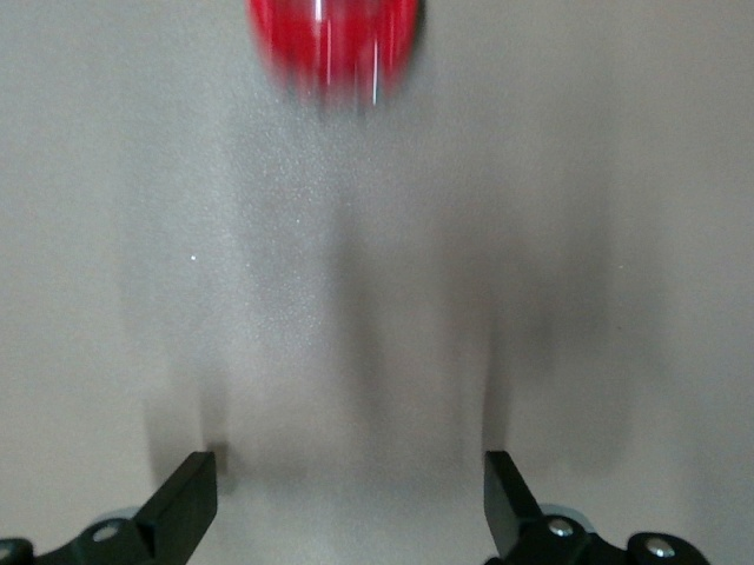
Question: How far sideways, vertically and forward or back is the red beetle toy from the tool tip?
A) left by 0.3cm; down by 13.3cm; back by 2.4cm
B) left by 0.3cm; up by 13.3cm; back by 2.4cm
Answer: B

